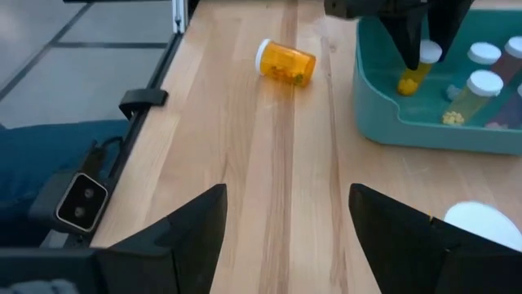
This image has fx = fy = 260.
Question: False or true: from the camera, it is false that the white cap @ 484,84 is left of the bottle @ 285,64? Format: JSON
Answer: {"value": "true"}

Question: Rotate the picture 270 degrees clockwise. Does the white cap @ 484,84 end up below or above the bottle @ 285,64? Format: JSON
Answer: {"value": "above"}

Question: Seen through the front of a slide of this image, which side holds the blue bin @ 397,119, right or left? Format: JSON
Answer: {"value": "right"}

